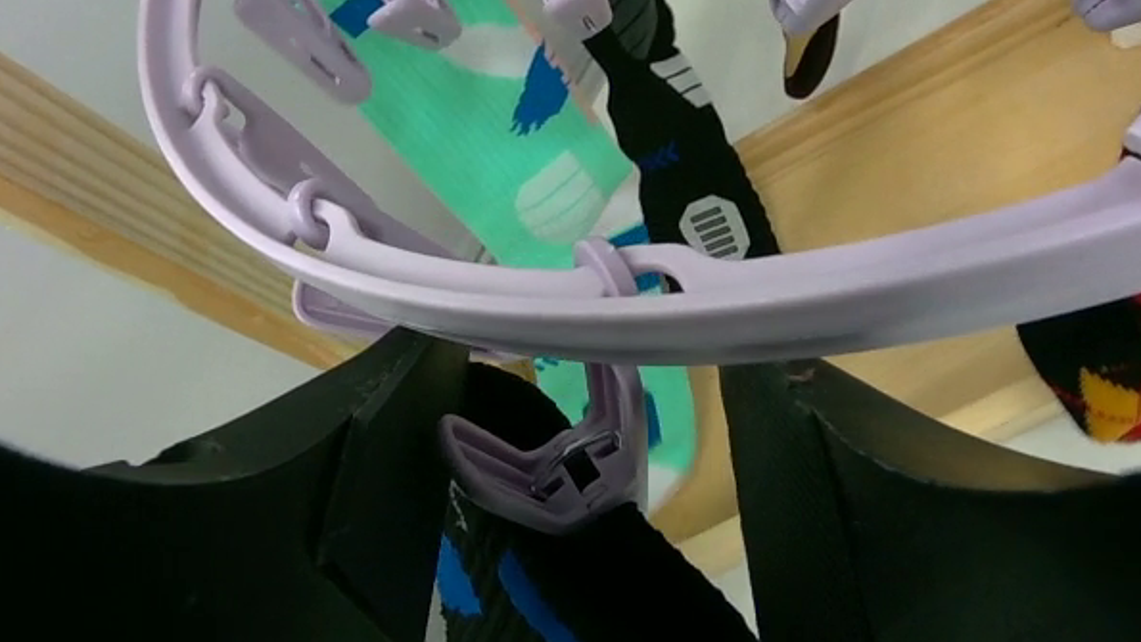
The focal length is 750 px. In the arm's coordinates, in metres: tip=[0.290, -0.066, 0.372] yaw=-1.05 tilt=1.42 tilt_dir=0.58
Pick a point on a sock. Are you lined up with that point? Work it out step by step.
Sock: at (595, 598)
Going straight down, the gripper lands at: (803, 543)
Gap right in the picture ~ 0.002 m
Gap up in the picture ~ -0.052 m
Picture right, in the arm's axes = (cos(yaw), sin(yaw)) = (cos(-1.05), sin(-1.05)) = (0.498, -0.867)
Picture up, in the arm's axes = (-sin(yaw), cos(yaw)) = (0.867, 0.498)
Move = gap right * picture right + gap up * picture up = 0.002 * (0.498, -0.867) + (-0.052) * (0.867, 0.498) = (-0.044, -0.028) m
New position = tip + move = (0.290, -0.066) + (-0.044, -0.028) = (0.246, -0.094) m
Distance to move = sqrt((-0.044)**2 + (-0.028)**2) = 0.052 m
Lined up (within 0.02 m)? 0.052 >= 0.02, so no
